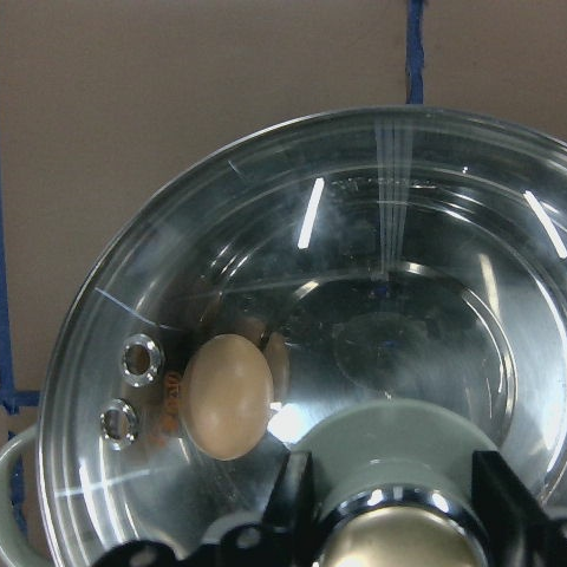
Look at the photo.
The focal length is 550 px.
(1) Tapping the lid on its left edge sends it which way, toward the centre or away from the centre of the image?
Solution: away from the centre
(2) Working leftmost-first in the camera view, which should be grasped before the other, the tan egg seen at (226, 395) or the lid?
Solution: the tan egg
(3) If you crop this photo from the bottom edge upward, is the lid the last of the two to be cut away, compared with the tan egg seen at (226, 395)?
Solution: yes
